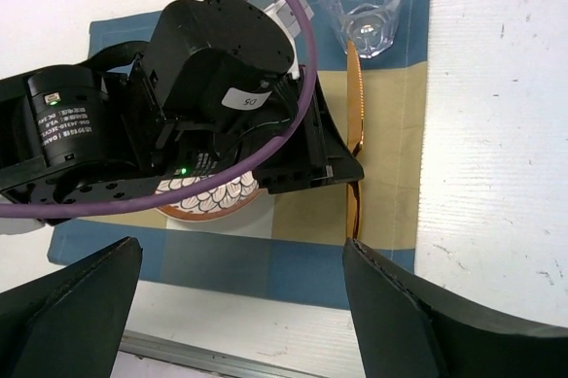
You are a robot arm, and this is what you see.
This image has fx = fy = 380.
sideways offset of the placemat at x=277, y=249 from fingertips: Right 1.1 inches.
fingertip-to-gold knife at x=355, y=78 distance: 11.9 inches.
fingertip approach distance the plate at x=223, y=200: 7.9 inches.
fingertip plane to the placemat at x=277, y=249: 5.7 inches.
